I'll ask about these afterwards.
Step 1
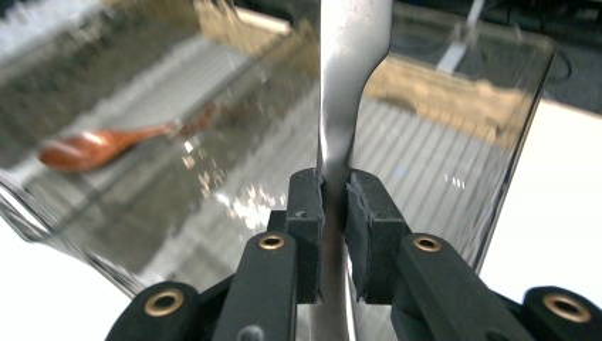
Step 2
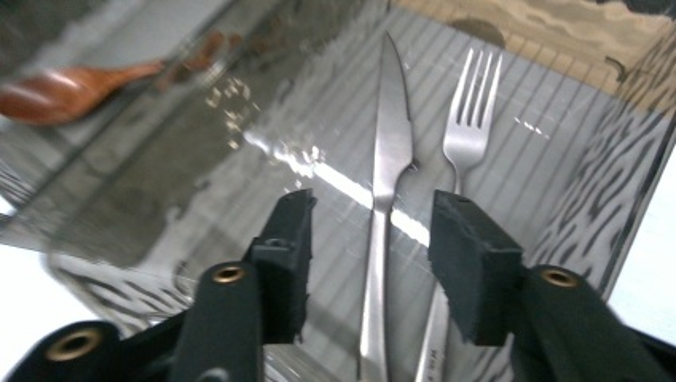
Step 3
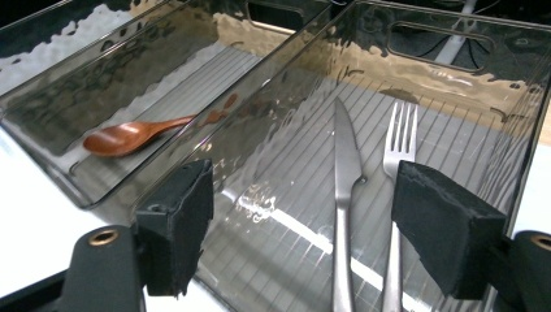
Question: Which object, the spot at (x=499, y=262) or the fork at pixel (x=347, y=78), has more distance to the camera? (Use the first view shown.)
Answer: The farther one is the spot at (x=499, y=262).

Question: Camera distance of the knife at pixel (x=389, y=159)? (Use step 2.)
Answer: The knife at pixel (x=389, y=159) sits about 19.6 centimeters away.

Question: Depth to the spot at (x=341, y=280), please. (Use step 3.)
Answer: The camera is 17.9 centimeters from the spot at (x=341, y=280).

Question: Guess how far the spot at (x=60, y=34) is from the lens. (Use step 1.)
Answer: Approximately 26.5 centimeters.

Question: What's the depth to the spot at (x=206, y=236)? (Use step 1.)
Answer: Approximately 22.4 centimeters.

